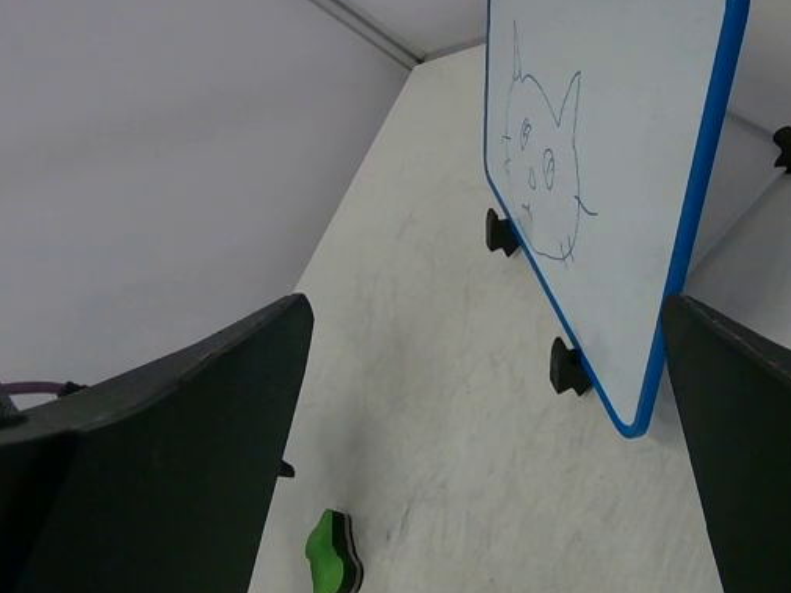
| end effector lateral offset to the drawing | right: 32 mm |
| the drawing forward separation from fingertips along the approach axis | 199 mm |
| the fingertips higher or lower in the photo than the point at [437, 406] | higher |
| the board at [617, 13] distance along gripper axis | 149 mm |
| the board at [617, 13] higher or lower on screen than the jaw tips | higher |
